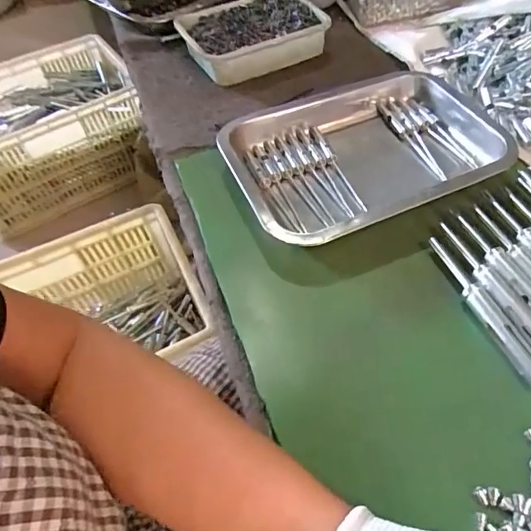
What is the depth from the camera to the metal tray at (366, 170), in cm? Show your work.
Opposite edges: (246, 198), (480, 107)
Actual span parallel to the image plane ≈ 25.4 cm
Span in the image = √((480 - 246)² + (198 - 107)²) = 251 px
Focal length ≈ 470 px
Distance from the camera = focal length × actual span / span in the image = 470 × 25.4 / 251 = 47.6 cm
